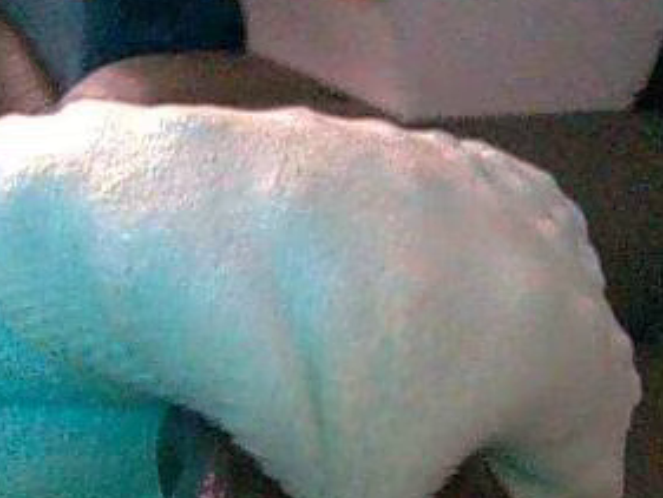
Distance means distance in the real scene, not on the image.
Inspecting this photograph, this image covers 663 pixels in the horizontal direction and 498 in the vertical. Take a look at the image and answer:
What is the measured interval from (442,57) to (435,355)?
84.3 cm

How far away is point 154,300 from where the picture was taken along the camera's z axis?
8.0cm

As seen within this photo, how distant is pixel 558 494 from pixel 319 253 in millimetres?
42

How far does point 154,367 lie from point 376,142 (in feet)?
0.11

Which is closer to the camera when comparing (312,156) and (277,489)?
(277,489)

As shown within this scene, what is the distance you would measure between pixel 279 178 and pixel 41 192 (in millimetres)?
24

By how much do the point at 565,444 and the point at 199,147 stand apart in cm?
4.7

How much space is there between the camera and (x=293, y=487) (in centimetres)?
6.9

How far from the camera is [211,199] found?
8.7cm

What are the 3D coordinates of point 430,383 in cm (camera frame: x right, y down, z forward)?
(0.7, 1.0, 7.4)

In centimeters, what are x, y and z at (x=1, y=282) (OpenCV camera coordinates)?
(-3.2, 0.3, 8.9)

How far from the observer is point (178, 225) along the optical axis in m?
0.08

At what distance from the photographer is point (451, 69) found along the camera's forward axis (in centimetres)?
90.8

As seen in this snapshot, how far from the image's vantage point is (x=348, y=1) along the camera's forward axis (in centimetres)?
88.7

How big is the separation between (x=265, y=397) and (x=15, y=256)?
0.03 m

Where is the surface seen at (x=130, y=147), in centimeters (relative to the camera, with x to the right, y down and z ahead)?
(-2.0, -1.0, 9.7)

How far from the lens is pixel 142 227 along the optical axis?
0.280 feet

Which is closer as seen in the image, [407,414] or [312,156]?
[407,414]

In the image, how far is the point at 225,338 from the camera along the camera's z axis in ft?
0.24

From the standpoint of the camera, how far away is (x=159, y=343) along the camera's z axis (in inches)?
3.11
